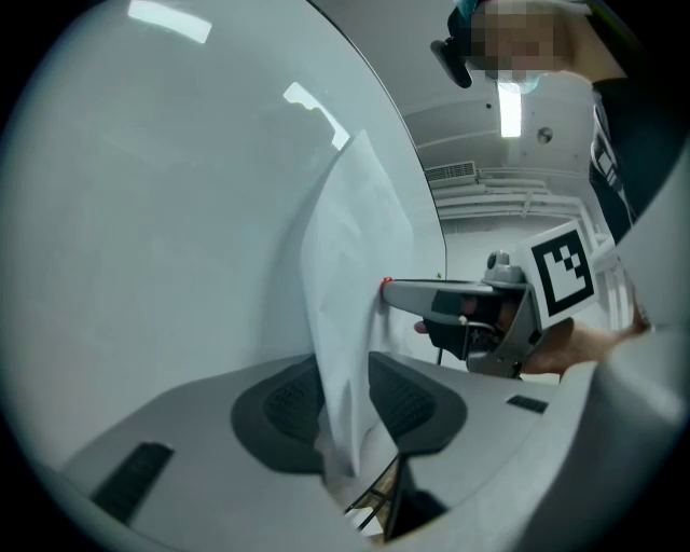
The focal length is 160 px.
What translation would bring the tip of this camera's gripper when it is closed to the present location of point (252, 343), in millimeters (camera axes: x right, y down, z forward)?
(-53, -20, -41)

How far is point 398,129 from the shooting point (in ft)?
0.941

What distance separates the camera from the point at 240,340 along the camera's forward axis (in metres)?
0.065

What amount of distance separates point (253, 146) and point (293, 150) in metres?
0.028

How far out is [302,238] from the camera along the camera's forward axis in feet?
0.308

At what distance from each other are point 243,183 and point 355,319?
119 millimetres

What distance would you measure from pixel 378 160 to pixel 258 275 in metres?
0.206

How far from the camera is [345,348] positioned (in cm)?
12.6

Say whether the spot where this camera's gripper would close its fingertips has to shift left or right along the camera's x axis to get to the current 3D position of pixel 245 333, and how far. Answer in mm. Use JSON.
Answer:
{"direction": "left", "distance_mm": 55}

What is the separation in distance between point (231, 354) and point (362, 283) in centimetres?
10.9

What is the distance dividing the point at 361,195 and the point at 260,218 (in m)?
0.103

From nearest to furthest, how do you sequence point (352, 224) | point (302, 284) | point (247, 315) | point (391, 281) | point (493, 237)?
1. point (247, 315)
2. point (302, 284)
3. point (352, 224)
4. point (391, 281)
5. point (493, 237)

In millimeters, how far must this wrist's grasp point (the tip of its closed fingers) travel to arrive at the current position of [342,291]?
45

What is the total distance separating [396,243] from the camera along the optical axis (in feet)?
0.682

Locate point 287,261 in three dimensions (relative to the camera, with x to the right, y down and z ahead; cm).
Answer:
(-3.3, -0.7, 8.6)

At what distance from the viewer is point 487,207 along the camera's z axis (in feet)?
5.163

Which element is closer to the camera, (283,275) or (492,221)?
(283,275)

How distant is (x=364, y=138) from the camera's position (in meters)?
0.159

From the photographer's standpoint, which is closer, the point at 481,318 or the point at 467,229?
the point at 481,318

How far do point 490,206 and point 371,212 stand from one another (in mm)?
2395

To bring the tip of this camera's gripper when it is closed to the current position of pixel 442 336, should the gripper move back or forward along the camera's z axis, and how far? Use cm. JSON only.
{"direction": "forward", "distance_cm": 5.4}

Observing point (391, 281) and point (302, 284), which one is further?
point (391, 281)

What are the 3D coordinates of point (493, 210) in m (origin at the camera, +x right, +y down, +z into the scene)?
(1.823, -0.800, 1.537)

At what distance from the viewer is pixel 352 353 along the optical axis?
13.0cm

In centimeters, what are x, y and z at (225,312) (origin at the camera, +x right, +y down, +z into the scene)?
(-5.2, 1.6, 6.0)

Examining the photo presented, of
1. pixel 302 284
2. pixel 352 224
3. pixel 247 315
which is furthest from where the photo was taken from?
pixel 352 224

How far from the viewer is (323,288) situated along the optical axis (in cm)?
12.0
